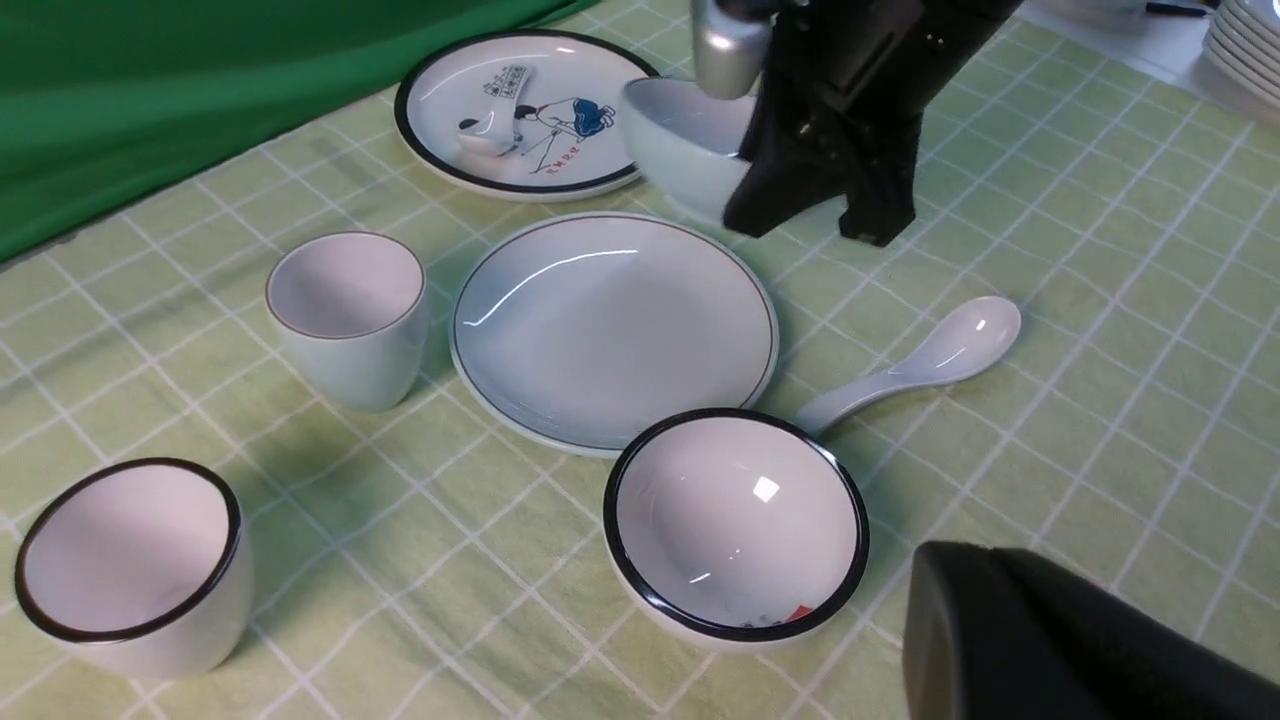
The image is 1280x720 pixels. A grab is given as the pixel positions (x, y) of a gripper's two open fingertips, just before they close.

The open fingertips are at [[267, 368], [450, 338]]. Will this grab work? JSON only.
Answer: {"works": true}

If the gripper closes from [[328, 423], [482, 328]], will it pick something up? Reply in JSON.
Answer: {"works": false, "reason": "slips"}

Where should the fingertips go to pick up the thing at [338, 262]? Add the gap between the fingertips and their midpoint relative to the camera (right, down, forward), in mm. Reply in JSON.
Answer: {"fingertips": [[261, 348], [449, 307]], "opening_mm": 90, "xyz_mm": [-140, -22, 445]}

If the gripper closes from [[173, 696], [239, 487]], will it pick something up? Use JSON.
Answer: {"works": true}

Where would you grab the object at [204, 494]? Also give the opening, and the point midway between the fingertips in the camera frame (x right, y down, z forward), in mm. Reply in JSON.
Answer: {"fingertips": [[49, 665], [266, 520]], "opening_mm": 90, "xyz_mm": [-189, 86, 358]}

